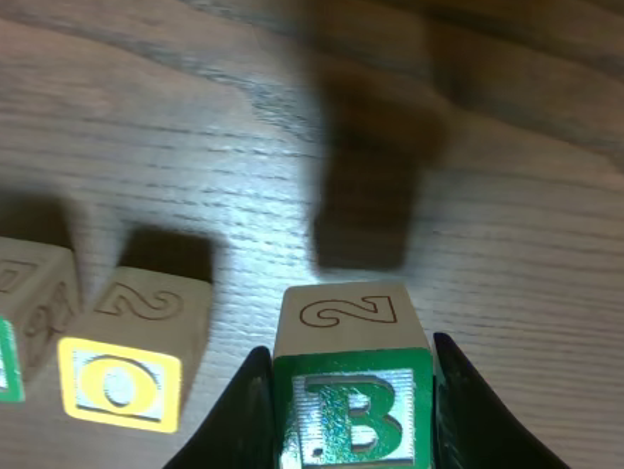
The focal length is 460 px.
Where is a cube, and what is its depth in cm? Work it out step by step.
Location: (133, 347)
Edge pixels: (117, 425), (145, 271)
Size in the image = √((145 − 117)² + (425 − 271)²) = 157 px
Actual size ≈ 4.1 cm
Distance from the camera = focal length × actual size / size in the image = 460 × 4.1 / 157 = 12.0 cm
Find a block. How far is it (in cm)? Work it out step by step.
Location: (353, 360)
Edge pixels: (275, 375), (432, 375)
Size in the image = 432 − 275 = 157 px
Actual size ≈ 2.9 cm
Distance from the camera = focal length × actual size / size in the image = 460 × 2.9 / 157 = 8.5 cm
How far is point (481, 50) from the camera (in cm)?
10.5
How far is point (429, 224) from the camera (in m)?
0.126
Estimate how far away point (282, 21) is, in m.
0.103
